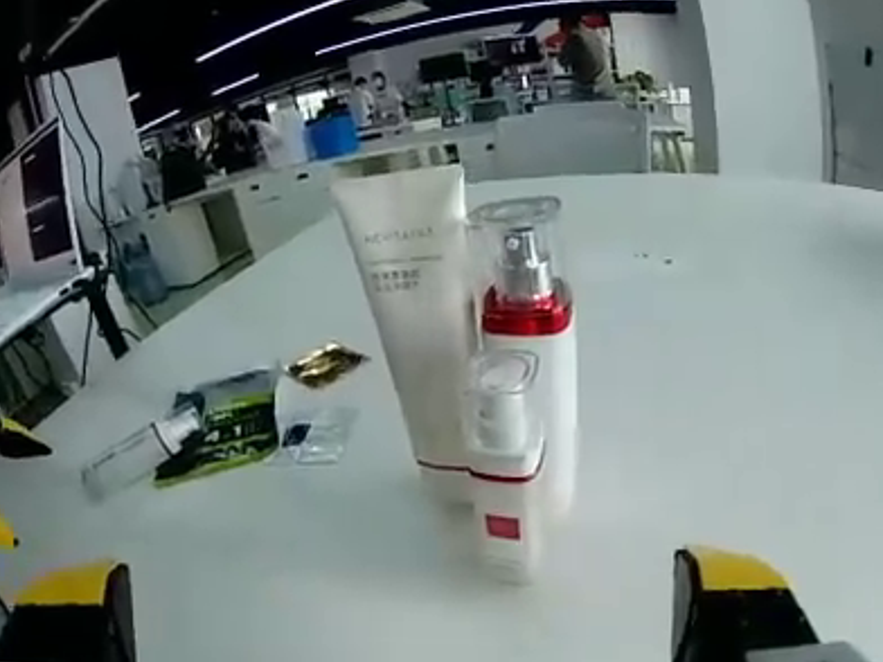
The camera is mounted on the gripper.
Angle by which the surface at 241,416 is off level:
2°
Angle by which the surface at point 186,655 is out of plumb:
90°
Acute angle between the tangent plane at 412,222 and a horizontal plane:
82°
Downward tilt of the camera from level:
28°
